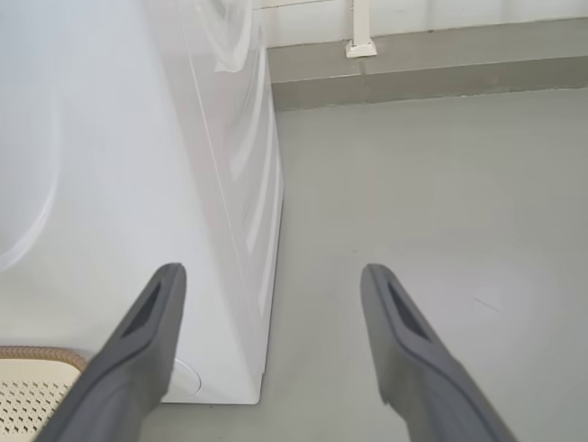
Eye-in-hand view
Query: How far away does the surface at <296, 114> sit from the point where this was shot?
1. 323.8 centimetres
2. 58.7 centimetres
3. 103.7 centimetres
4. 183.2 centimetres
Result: 3
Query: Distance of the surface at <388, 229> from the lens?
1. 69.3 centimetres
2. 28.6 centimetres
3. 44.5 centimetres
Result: 1
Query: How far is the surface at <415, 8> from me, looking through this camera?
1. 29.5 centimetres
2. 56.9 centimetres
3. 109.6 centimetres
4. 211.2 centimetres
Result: 3
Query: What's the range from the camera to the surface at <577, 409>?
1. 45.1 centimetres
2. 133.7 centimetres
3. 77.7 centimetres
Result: 1
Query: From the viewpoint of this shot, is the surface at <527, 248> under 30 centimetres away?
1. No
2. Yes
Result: 1
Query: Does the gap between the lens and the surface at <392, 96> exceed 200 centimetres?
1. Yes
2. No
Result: 2
